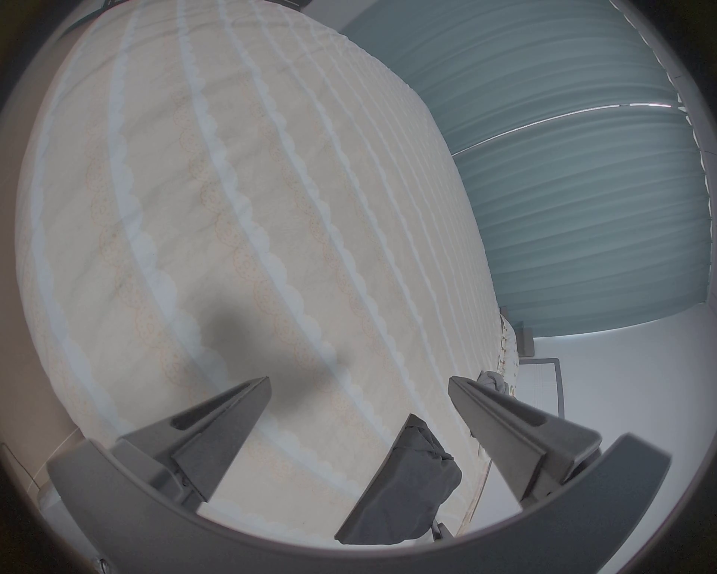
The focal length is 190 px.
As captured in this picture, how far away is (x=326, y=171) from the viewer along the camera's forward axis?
19.9cm

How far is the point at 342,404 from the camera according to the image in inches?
6.71

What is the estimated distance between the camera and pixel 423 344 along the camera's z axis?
0.968 ft

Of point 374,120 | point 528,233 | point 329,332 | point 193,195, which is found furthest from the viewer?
point 528,233

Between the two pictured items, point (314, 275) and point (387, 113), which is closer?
point (314, 275)

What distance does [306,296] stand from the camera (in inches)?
6.39

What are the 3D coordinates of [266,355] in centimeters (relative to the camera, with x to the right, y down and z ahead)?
(-6.6, 5.0, 13.0)

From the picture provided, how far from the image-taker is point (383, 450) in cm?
19.9

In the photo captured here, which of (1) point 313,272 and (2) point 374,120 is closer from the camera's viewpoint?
(1) point 313,272

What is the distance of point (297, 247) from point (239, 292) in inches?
2.46

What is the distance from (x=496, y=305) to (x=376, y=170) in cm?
128.8

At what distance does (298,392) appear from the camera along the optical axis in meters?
0.14

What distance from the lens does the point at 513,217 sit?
1124 mm

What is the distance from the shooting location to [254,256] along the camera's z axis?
13.4cm

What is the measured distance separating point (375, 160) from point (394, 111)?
0.999ft

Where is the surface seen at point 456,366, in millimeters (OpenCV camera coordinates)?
(232, 184, 404)

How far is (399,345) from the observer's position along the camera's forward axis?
0.25 m

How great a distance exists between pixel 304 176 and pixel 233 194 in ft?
0.26

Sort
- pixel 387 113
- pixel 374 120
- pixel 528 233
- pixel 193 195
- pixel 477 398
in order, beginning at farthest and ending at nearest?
pixel 528 233 > pixel 387 113 > pixel 374 120 > pixel 193 195 > pixel 477 398

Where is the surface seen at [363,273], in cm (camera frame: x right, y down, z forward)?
(0.6, -1.6, 21.7)

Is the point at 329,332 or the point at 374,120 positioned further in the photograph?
the point at 374,120

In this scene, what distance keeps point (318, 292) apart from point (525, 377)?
1.72 meters

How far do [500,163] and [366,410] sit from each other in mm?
1612
